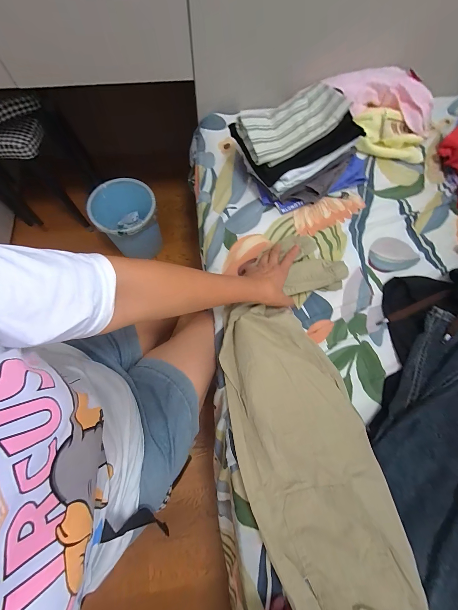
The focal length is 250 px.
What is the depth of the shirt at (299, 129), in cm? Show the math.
Edges: (245, 146), (347, 99)
Physical size ~ 24.2 cm
Size in the image = sqrt((347 - 245)**2 + (146 - 99)**2) = 112 px
Distance = focal length * physical size / size in the image = 250 * 24.2 / 112 = 54.0 cm
